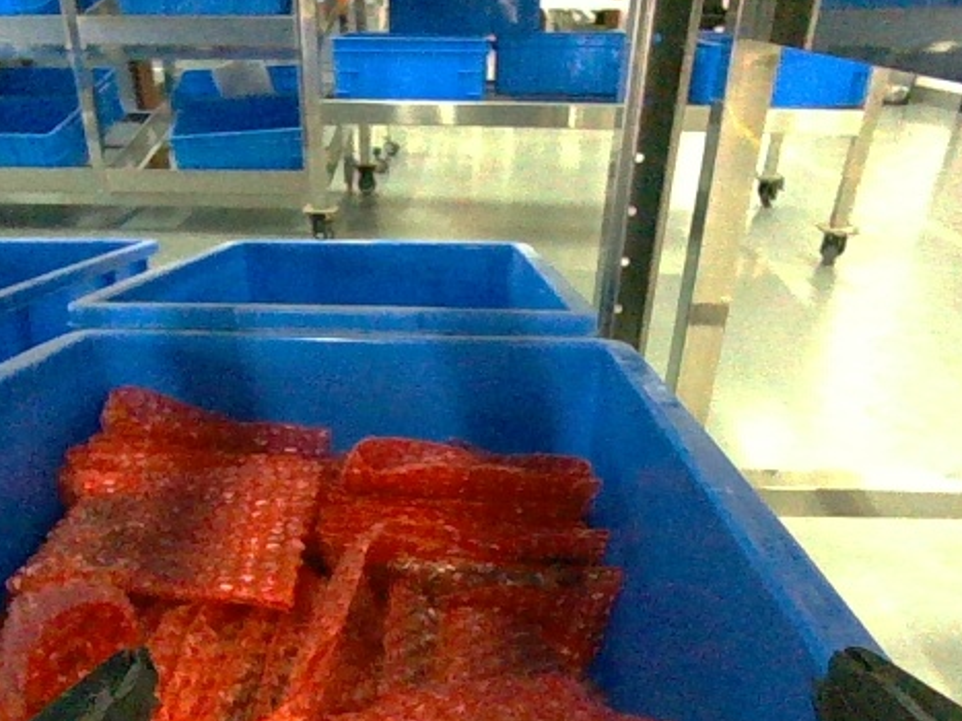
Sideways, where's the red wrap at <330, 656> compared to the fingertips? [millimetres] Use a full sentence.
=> The lateral move that lines the hand up with the red wrap at <330, 656> is 40 millimetres left.
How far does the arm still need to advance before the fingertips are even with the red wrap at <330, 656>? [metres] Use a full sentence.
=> In the pointing direction, the distance still to close between the jaws and the red wrap at <330, 656> is 0.169 metres.
